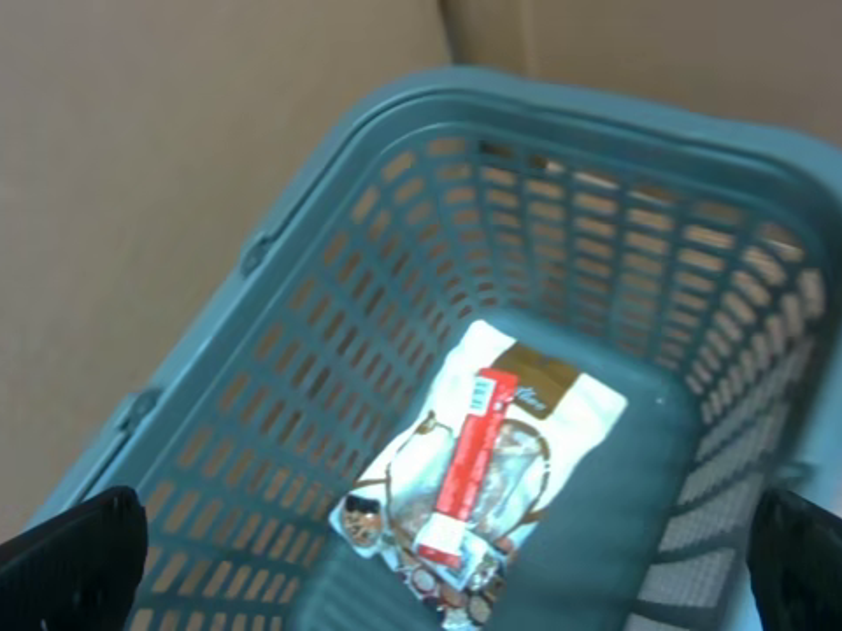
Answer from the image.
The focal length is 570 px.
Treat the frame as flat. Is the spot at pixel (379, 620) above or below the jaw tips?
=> The spot at pixel (379, 620) appears below the jaw tips in the frame.
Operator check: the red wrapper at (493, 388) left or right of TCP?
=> To line up with the red wrapper at (493, 388), the gripper must shift right.
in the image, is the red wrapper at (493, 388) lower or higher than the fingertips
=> The red wrapper at (493, 388) is higher in the image.
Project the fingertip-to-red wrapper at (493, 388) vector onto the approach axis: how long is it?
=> The approach depth from the fingertips to the red wrapper at (493, 388) is about 330 mm.
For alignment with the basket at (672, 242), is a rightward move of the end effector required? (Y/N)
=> Y
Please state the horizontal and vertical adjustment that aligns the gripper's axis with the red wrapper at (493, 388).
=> To center the red wrapper at (493, 388) on the tool axis, the gripper moves 46 mm right and 190 mm down.
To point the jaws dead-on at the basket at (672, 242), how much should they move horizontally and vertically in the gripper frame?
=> The in-plane displacement from the gripper axis to the basket at (672, 242) amounts to 143 mm right and 40 mm down.
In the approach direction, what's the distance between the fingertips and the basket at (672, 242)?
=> Along where the gripper points, the separation between its tips and the basket at (672, 242) is 262 mm.
